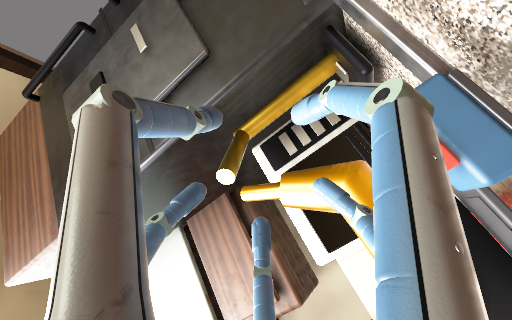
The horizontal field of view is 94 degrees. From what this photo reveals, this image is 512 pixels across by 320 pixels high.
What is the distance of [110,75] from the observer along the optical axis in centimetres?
78.1

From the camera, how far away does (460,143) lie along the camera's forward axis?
0.232 metres

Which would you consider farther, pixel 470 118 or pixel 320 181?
pixel 470 118

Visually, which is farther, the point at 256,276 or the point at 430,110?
the point at 256,276

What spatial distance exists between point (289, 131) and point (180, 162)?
364 millimetres

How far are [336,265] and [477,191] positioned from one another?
3.647ft

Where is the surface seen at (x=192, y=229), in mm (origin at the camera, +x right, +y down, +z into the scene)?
(-322, 352, 1206)

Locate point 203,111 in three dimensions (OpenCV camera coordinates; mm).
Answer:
(-29, -27, 131)

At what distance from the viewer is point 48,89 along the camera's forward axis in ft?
3.346

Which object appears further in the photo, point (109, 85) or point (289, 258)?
point (289, 258)

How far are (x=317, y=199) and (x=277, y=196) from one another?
0.293 ft

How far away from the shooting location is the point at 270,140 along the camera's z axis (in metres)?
0.805

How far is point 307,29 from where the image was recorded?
1.782 feet

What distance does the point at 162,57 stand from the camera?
2.229 feet

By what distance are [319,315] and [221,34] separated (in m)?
1.482

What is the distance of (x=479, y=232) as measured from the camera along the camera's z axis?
0.465m

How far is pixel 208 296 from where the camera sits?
3.684ft

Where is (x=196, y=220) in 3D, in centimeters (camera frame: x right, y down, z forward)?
(-30.1, 30.7, 120.5)

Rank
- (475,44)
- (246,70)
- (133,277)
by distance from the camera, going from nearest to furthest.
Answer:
(133,277) → (475,44) → (246,70)

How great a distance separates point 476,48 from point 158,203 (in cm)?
94.6

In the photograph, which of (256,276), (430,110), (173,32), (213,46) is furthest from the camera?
(173,32)

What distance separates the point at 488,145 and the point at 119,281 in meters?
0.304

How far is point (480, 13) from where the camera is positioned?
0.252 m
